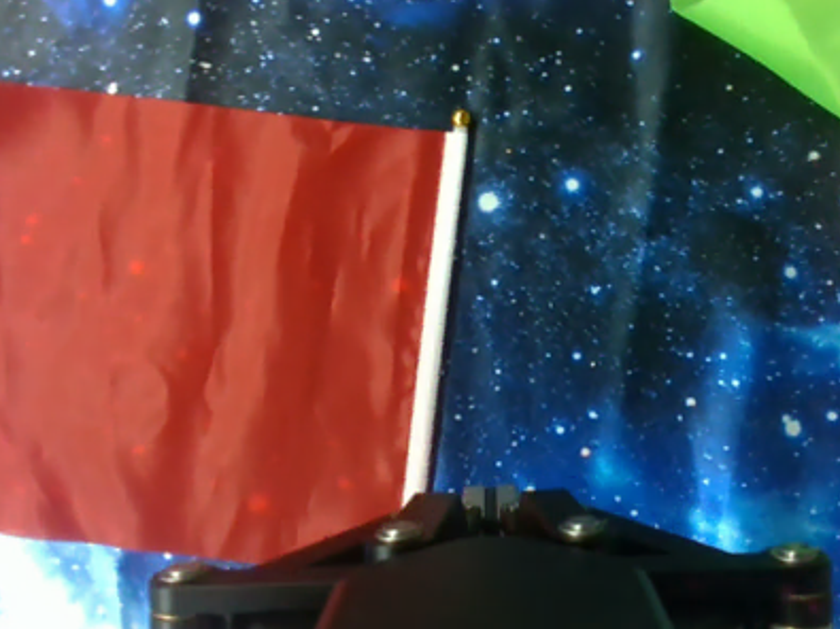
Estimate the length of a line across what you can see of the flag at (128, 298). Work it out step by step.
True span ≈ 19.7 cm
Opposite edges: (104, 543), (149, 101)
Span in the image = sqrt((149 - 104)^2 + (543 - 101)^2) = 444 px
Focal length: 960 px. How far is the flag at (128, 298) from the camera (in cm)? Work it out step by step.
Distance = focal length * true span / span in the image = 960 * 19.7 / 444 = 42.6 cm
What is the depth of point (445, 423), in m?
0.428
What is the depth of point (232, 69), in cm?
43.2
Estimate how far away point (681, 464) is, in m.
0.427
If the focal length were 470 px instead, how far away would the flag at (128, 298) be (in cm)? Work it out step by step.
Distance = focal length * true span / span in the image = 470 * 19.7 / 444 = 20.9 cm
